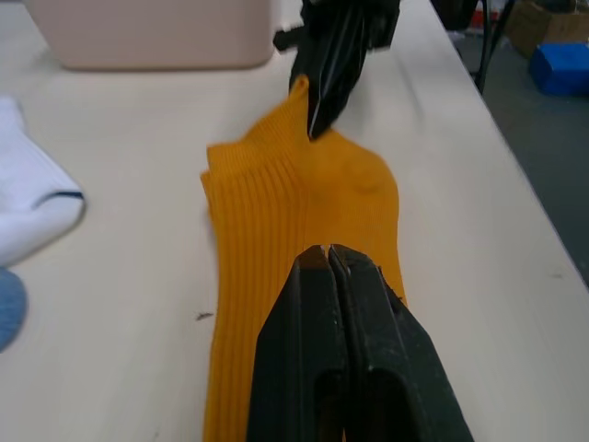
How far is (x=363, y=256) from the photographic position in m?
0.08

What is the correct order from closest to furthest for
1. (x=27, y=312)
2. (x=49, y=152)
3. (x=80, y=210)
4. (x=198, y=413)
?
(x=198, y=413) → (x=27, y=312) → (x=80, y=210) → (x=49, y=152)

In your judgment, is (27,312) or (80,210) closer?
(27,312)

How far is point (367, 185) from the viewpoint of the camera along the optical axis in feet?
0.60

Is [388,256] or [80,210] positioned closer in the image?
[388,256]

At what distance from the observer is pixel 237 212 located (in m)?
0.17

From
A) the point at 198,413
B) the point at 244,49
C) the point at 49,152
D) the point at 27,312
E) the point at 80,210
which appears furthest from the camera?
the point at 244,49

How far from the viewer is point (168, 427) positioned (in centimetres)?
12.0

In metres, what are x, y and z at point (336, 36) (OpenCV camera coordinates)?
(0.021, -0.091, 0.179)

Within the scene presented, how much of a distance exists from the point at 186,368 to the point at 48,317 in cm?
7.0

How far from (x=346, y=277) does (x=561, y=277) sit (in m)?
0.13

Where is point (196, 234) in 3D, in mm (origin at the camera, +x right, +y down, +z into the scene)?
(-48, 7, 179)

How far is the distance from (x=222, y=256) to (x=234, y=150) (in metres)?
0.06

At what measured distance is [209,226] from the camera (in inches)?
7.10

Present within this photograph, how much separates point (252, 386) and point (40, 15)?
0.38 meters

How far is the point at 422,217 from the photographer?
18.1cm

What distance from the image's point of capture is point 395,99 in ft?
0.88

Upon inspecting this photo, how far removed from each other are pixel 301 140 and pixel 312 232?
49 millimetres

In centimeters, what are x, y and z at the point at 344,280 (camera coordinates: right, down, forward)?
(1.0, 1.2, 7.4)

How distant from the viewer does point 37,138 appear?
259 mm

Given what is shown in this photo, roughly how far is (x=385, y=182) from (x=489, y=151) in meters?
0.08

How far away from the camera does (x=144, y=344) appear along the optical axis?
14.2 centimetres

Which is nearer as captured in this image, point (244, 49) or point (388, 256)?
point (388, 256)
